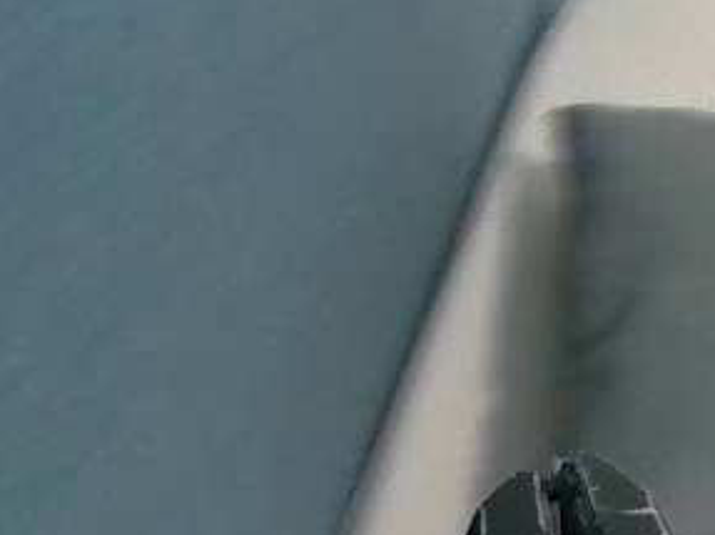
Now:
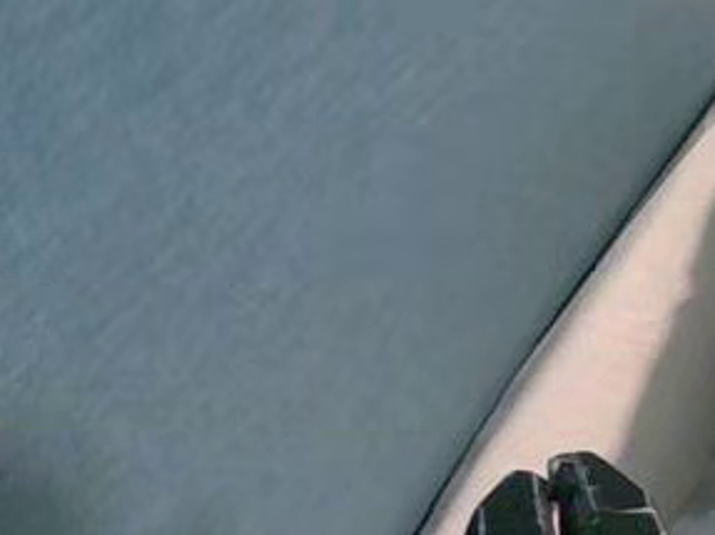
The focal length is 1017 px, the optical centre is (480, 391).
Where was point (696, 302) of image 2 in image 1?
[502, 413]
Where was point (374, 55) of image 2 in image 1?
[106, 320]
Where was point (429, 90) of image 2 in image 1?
[175, 326]
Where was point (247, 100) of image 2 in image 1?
out of view
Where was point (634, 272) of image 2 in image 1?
[433, 397]
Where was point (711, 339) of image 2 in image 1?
[522, 448]
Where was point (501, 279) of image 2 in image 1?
[301, 457]
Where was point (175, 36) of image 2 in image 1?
out of view
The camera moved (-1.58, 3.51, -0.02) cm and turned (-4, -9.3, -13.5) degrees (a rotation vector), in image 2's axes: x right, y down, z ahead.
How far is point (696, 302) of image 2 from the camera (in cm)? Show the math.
Same point in image 1: (502, 413)
Lens distortion: small
Without the rotation = (502, 413) rotated by (4, 9.3, 13.5) degrees = (670, 366)
Parallax in y = 366 - 302 = 64 px
Pixels from centre = 366 - 391 = -25 px
Depth = (focal length * move down - pixels from centre * move ahead) / parallax = (1017 * 3.51 - (-25) * (-0.02)) / 64 = (3569.67 - 0.5) / 64 = 3569.17 / 64 = 55.8 cm
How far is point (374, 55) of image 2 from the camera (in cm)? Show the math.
Same point in image 1: (106, 320)
Lens distortion: small
Without the rotation = (106, 320) rotated by (4, 9.3, 13.5) degrees = (314, 189)
Parallax in y = 189 - 55 = 134 px
Pixels from centre = 189 - 391 = -202 px
Depth = (focal length * move down - pixels from centre * move ahead) / parallax = (1017 * 3.51 - (-202) * (-0.02)) / 134 = (3569.67 - 4.04) / 134 = 3565.63 / 134 = 26.6 cm
